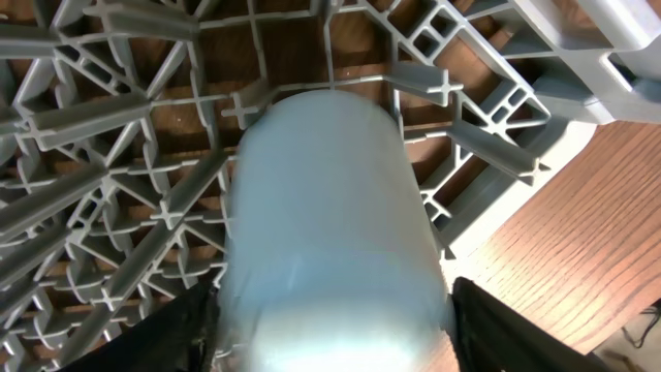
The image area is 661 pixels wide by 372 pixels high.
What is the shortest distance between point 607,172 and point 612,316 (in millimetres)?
142

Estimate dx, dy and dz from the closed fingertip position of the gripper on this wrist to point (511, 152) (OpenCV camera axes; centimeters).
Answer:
(8.1, -4.9, 5.2)

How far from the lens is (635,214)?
25.2 cm

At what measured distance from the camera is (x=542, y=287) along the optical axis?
274mm

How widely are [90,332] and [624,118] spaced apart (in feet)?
0.95

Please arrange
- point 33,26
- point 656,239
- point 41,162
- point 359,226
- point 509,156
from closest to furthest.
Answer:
point 359,226 → point 509,156 → point 33,26 → point 41,162 → point 656,239

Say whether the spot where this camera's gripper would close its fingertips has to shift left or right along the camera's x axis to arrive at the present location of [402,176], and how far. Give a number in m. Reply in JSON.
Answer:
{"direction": "right", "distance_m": 0.025}

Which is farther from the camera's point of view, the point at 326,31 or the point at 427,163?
the point at 427,163

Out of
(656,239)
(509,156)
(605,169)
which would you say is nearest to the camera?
(509,156)

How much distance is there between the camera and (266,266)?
0.275 feet

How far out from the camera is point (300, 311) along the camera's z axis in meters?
0.08

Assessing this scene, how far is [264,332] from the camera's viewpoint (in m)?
0.08

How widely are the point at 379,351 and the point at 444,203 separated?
178mm

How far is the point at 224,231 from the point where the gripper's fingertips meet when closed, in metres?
0.15

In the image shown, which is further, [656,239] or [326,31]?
[656,239]

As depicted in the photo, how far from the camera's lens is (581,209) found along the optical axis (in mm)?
249

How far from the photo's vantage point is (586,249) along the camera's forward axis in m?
0.26

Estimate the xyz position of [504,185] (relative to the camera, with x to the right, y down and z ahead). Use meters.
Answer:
(0.111, 0.001, 0.209)

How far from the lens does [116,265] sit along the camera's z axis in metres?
0.23

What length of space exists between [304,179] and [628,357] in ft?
6.49

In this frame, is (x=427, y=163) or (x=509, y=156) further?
(x=427, y=163)

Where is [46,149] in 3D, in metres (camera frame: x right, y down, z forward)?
(-0.104, -0.013, 0.123)

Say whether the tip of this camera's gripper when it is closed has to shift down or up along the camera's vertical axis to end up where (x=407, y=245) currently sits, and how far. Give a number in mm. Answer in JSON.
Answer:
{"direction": "up", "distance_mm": 19}

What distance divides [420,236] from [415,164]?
0.14 m

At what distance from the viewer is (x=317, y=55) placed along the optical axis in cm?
19.6

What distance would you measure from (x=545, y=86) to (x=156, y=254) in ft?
0.78

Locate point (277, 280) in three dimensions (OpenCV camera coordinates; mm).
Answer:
(-12, 23, 81)
